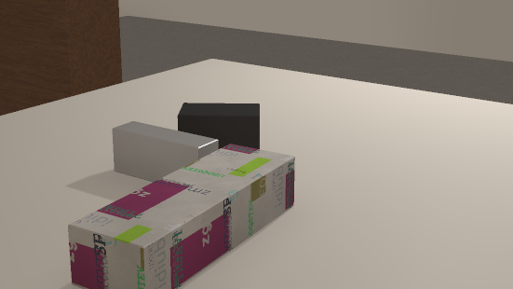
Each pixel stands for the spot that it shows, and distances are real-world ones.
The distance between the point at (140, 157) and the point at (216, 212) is 181 mm.
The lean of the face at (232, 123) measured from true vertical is 0°.
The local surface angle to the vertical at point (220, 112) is 88°.
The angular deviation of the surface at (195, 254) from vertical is 0°.
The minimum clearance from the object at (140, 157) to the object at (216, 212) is 17 mm.
